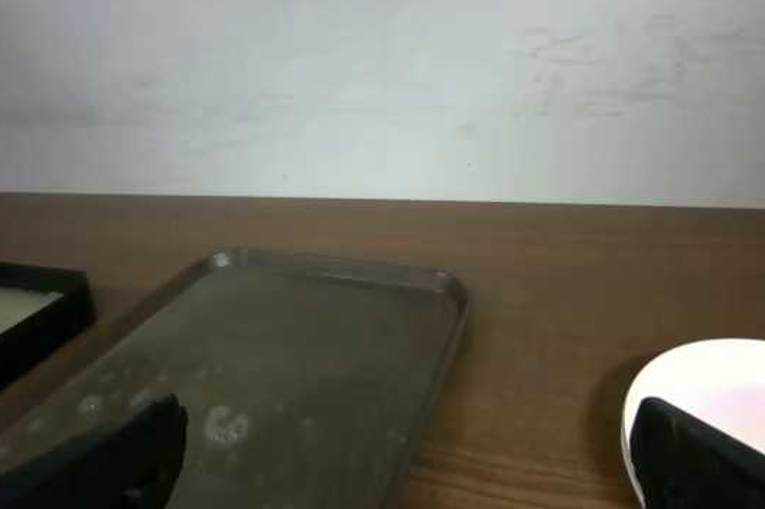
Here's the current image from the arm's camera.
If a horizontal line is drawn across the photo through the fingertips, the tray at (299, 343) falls above it.
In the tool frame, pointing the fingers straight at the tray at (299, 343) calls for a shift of 0.09 metres to the left and 0.16 metres down.
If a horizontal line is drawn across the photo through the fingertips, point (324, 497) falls below it.
